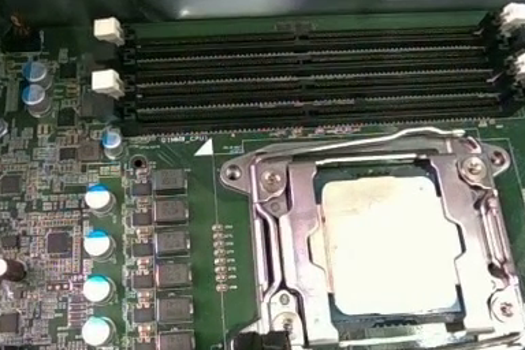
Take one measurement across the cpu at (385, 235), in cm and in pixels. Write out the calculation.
Real span ≈ 4.4 cm
Edge pixels: (384, 177), (388, 313)
Span in pixels = √((388 - 384)² + (313 - 177)²) = 136 px
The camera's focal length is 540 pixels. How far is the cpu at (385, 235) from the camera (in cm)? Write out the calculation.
Depth = focal length · real span / span in pixels = 540 · 4.4 / 136 = 17.5 cm
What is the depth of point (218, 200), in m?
0.185
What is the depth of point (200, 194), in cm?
18.5
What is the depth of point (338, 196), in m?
0.178
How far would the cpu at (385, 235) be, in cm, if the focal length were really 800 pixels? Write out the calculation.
Depth = focal length · real span / span in pixels = 800 · 4.4 / 136 = 25.9 cm
